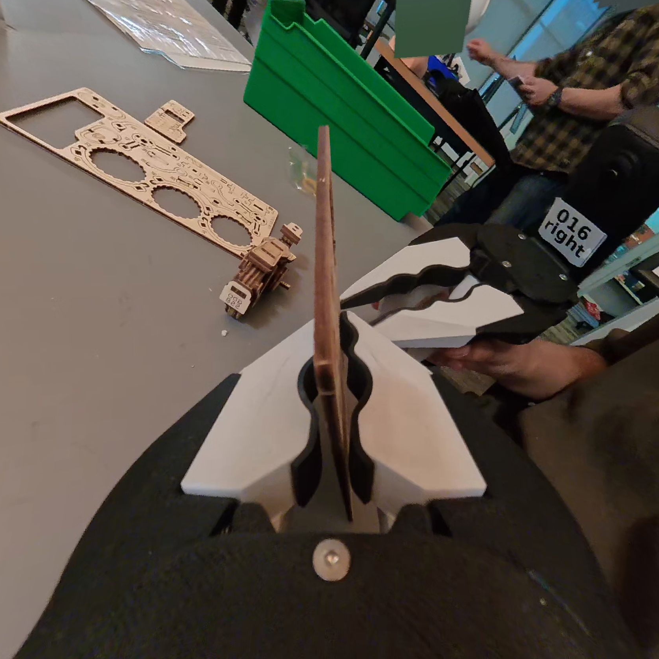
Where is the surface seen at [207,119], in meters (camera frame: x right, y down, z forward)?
(-0.125, -0.216, 0.343)

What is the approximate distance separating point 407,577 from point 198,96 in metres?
0.46

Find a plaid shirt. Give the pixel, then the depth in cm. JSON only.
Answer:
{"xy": [594, 66], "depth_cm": 125.3}

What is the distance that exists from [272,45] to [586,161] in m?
0.36

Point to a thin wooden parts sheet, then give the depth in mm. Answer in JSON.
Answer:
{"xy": [324, 251], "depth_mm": 74}

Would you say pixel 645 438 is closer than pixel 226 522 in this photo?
No

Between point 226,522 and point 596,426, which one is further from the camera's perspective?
point 596,426

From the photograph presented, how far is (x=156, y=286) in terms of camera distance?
0.19 meters

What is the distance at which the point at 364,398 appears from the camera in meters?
0.09

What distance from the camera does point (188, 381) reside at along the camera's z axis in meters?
0.17

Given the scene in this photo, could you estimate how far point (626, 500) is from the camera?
18.7 centimetres

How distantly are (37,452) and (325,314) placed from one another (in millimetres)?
133

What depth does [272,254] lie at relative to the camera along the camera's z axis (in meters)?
0.20

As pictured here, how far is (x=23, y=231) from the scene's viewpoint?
0.17 metres

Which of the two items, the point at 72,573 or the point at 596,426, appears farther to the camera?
the point at 596,426

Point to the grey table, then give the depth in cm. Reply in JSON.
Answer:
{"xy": [61, 333], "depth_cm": 15.1}

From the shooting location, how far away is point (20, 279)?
15.5 cm

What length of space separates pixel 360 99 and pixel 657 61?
141.3 cm

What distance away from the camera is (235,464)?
68 millimetres

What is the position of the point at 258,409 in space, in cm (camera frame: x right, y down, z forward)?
(-1.8, 2.1, 8.2)

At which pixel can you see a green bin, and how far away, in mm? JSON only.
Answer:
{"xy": [339, 120], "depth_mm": 416}
